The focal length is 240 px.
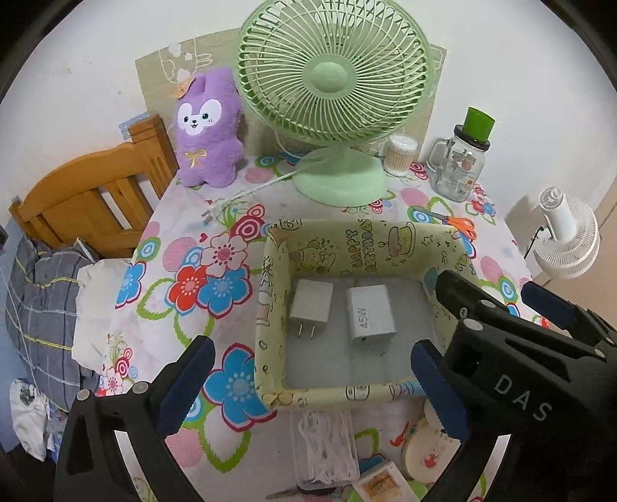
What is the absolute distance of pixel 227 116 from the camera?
315mm

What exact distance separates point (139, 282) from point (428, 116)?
616 millimetres

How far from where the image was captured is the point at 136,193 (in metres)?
0.469

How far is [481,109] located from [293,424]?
665 millimetres

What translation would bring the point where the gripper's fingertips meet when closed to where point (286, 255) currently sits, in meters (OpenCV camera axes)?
(-0.025, -0.049, 0.106)

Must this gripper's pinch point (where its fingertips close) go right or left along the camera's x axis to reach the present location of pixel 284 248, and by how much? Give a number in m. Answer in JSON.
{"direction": "left", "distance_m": 0.026}

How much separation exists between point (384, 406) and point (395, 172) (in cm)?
40.7

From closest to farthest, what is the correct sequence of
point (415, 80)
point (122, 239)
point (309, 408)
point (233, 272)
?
point (309, 408), point (415, 80), point (233, 272), point (122, 239)

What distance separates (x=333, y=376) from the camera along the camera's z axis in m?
0.225

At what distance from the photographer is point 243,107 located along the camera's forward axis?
33.1 cm

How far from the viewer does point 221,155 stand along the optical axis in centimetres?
35.2

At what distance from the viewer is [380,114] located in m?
0.207

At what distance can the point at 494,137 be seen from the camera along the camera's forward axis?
38.5 centimetres

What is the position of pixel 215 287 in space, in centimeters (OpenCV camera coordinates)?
(-12.3, 2.2, 28.7)

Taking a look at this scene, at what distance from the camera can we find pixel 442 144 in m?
0.347

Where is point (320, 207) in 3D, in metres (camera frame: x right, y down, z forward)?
(0.014, -0.098, 0.366)

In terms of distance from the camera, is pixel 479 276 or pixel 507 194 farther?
pixel 507 194

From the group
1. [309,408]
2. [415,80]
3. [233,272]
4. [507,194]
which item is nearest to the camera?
[309,408]

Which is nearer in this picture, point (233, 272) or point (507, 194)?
point (233, 272)

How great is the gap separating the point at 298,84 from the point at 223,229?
0.234 meters

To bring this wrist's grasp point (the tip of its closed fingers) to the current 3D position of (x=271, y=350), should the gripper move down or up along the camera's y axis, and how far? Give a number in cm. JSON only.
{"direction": "down", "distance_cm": 2.1}

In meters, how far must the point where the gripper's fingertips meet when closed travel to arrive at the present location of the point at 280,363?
0.067

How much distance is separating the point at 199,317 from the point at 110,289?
0.265 metres

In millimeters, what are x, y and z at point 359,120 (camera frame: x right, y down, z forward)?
(53, -163, 218)

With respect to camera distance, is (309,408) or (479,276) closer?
(309,408)

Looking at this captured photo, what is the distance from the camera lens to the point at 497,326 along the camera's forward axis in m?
0.066

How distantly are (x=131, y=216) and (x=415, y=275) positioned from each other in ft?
2.333
